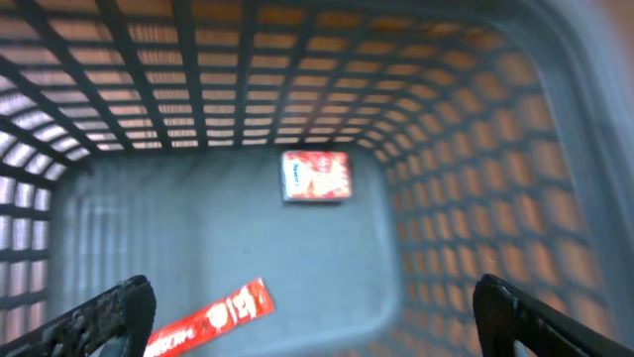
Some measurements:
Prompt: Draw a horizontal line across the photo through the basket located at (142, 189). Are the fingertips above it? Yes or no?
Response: No

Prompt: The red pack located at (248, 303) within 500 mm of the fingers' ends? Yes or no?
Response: Yes

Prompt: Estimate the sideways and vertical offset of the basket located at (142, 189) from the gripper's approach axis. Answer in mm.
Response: Left by 187 mm, then down by 87 mm

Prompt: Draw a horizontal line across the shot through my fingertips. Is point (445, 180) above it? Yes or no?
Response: Yes

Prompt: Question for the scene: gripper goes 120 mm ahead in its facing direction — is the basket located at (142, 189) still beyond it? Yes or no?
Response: Yes

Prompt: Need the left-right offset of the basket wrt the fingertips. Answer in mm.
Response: Left by 187 mm

